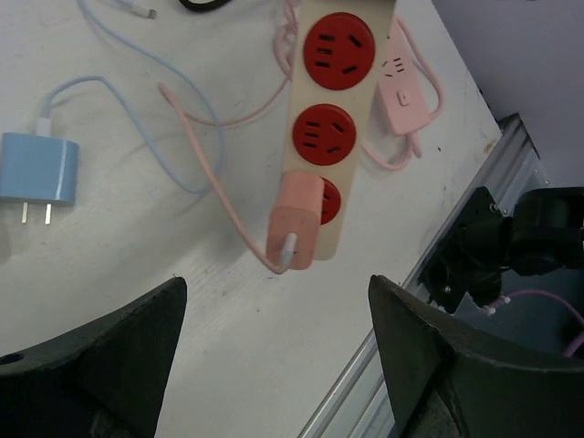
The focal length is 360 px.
Looking down the gripper's axis, how far ahead of the tips is the plug at (295, 218) in mm? Leave out the unit. Answer: 50
lateral offset of the plug at (295, 218) from the gripper fingers in mm? Leave out the unit. Positive means right. Answer: 7
